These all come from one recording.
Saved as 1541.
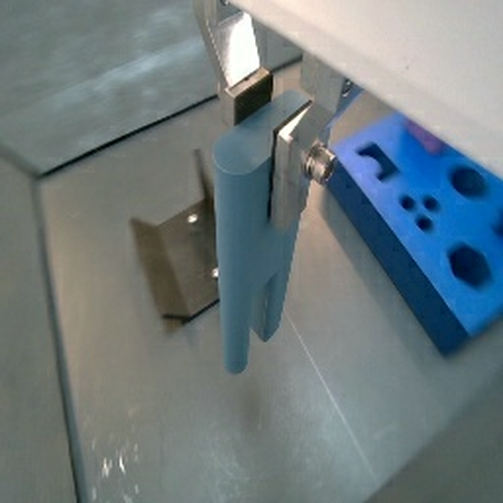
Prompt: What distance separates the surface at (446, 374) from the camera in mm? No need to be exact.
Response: 323

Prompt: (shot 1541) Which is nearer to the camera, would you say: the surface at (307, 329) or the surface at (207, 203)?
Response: surface at (307, 329)

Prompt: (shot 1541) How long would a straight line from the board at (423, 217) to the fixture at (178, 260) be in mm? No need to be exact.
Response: 298

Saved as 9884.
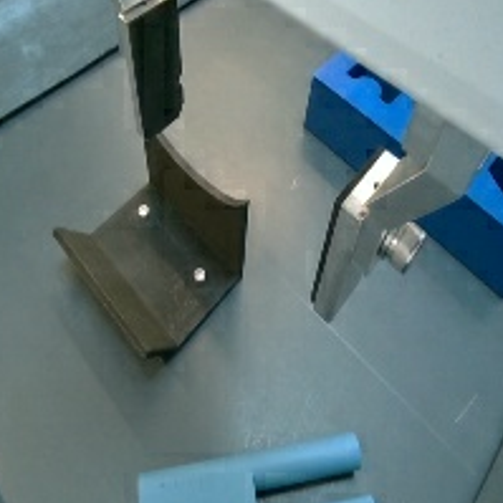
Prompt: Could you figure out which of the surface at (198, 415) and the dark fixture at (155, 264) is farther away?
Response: dark fixture at (155, 264)

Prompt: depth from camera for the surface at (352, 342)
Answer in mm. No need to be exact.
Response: 328

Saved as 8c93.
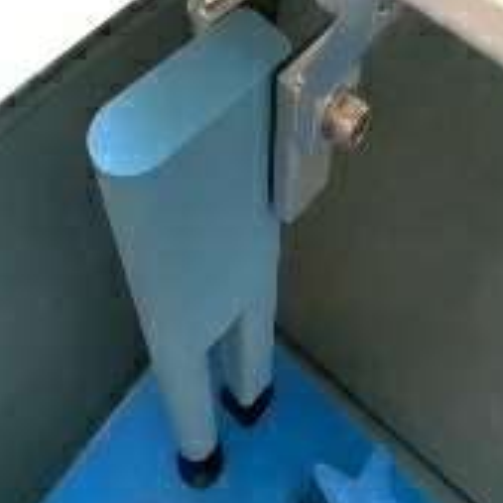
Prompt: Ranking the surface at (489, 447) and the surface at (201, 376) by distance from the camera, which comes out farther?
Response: surface at (489, 447)

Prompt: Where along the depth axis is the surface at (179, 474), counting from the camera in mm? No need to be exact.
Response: 218

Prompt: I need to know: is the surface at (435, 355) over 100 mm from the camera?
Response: yes

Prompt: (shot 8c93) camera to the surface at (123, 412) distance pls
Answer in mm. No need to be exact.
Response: 231

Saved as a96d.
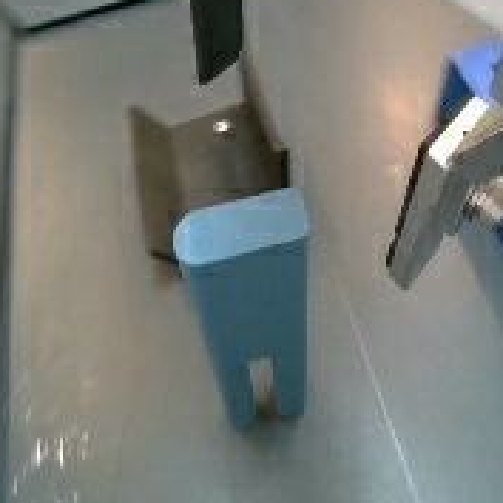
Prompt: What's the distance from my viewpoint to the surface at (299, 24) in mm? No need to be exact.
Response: 469

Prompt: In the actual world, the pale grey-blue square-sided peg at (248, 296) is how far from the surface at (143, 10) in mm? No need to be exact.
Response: 400

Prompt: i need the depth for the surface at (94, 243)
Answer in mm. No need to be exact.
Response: 368

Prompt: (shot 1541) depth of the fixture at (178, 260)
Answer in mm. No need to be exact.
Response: 395

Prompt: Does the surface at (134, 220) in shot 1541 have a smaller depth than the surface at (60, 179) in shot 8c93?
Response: no

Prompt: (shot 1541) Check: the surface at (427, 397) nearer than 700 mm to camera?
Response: yes

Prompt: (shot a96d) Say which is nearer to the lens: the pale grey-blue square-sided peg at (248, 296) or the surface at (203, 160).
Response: pale grey-blue square-sided peg at (248, 296)

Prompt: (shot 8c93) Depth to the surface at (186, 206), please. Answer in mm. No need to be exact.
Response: 123

